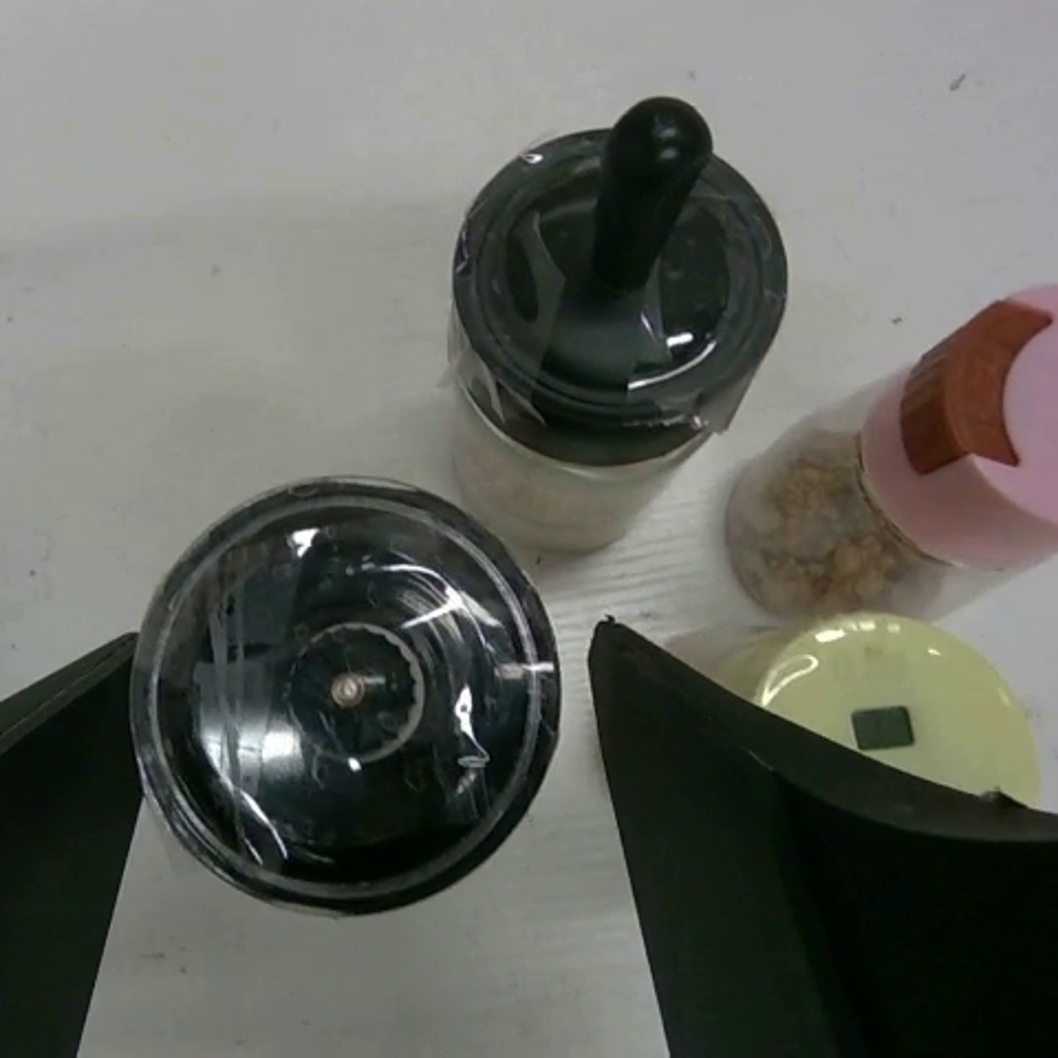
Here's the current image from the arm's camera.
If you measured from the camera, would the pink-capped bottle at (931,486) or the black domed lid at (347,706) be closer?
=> The black domed lid
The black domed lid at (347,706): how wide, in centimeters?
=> 6.1 centimeters
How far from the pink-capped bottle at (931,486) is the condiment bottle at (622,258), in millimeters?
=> 74 millimeters
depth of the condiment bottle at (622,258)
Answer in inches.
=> 5.7 inches
